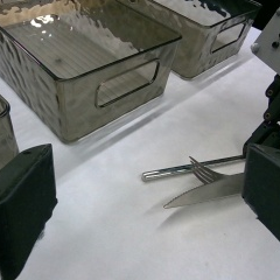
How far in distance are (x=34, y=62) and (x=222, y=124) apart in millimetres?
213

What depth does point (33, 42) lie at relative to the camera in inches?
13.99

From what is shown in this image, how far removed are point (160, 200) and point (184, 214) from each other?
2.4 cm

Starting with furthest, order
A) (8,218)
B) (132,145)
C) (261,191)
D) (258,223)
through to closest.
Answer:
(132,145) → (258,223) → (261,191) → (8,218)

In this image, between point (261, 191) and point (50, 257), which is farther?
point (50, 257)

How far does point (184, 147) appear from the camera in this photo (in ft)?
0.881

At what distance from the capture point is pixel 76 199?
0.209 metres

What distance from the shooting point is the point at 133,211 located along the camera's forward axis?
0.211 m

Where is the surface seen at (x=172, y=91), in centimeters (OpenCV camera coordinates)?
(4.1, -6.3, 33.2)

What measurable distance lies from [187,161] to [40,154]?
0.190 metres

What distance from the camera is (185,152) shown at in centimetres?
26.5

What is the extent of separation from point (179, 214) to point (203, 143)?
93 millimetres

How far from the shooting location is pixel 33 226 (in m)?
0.077

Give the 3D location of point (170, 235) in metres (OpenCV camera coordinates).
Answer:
(0.024, 0.076, 0.202)

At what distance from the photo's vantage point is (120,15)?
1.045 feet

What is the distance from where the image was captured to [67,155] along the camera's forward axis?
0.237 metres

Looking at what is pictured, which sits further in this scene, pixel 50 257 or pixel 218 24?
pixel 218 24
